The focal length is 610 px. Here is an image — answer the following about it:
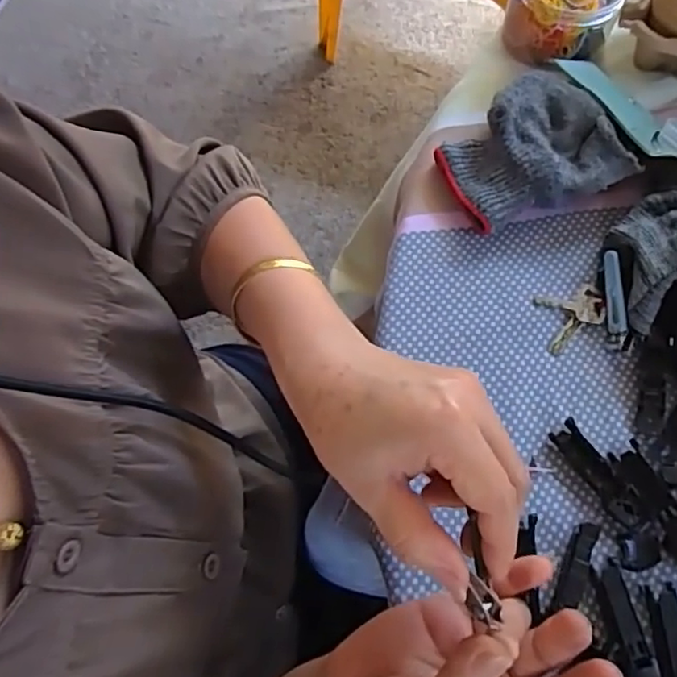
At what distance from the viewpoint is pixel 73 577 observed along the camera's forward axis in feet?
0.915

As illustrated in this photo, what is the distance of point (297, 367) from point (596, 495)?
202 millimetres

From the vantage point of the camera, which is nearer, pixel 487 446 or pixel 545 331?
pixel 487 446

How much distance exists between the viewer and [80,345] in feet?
0.951

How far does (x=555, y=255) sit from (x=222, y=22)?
151.9cm

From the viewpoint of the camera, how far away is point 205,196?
14.05 inches

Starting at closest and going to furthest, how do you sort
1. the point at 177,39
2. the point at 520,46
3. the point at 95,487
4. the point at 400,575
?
the point at 95,487 → the point at 400,575 → the point at 520,46 → the point at 177,39

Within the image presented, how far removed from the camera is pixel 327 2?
1.376 meters

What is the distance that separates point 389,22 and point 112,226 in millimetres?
1561

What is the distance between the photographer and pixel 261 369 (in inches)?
25.41

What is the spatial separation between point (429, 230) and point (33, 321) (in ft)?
0.829

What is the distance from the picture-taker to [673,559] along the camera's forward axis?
1.133ft

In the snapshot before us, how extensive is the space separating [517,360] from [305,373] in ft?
0.556

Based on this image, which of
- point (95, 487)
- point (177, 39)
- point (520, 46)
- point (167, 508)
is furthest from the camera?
point (177, 39)

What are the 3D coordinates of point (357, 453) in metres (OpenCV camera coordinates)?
(0.008, 0.046, 0.253)

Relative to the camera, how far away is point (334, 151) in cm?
141.7

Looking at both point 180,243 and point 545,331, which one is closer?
point 180,243

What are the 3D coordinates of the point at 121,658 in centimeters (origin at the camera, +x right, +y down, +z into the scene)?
(-9.2, 13.5, 28.2)

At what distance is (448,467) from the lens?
0.786ft

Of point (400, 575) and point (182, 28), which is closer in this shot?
point (400, 575)

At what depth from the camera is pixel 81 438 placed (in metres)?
0.278

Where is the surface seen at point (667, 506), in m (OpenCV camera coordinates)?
(0.186, 0.094, 0.344)

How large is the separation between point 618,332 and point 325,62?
1371 mm
